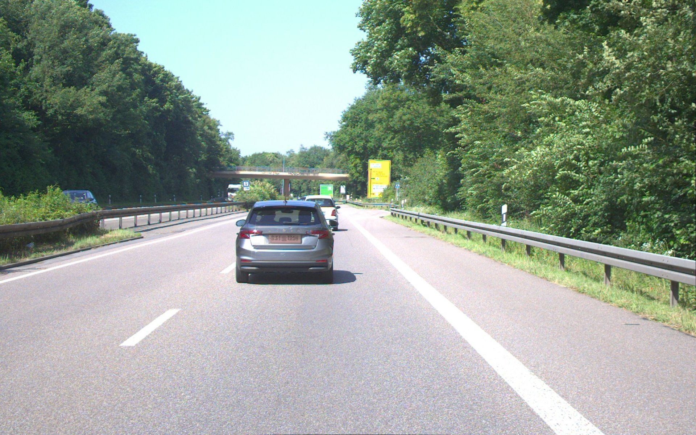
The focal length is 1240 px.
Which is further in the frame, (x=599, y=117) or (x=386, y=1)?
(x=386, y=1)

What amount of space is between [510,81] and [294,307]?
74.4 ft

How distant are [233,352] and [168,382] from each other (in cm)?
195

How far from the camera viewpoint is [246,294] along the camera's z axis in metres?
19.2

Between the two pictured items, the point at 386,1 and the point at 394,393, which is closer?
the point at 394,393

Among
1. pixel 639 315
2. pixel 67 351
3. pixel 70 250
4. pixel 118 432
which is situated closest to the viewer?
pixel 118 432

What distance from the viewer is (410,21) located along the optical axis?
51.9 metres

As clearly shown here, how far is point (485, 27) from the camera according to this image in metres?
42.8

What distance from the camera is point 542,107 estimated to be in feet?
107

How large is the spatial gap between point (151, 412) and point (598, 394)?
11.3 feet

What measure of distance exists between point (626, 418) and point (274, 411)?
2466 mm

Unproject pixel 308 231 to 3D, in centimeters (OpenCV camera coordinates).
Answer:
(-60, 29, 2013)

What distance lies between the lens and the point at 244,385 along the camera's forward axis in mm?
9953

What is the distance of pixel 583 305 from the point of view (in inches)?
682

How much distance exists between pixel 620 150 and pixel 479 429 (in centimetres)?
1833

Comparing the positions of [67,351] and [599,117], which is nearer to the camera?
[67,351]

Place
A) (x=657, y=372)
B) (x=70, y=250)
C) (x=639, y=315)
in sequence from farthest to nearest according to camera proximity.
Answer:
(x=70, y=250)
(x=639, y=315)
(x=657, y=372)

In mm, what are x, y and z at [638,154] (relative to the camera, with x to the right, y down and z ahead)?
(5779, -1155, 24501)

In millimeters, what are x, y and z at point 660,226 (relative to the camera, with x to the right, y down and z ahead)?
(6128, 257, 24159)

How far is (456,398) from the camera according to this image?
9331 mm

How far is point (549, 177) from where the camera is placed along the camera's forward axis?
98.1 ft

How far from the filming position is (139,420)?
8.40 meters

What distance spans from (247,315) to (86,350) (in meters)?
3.89
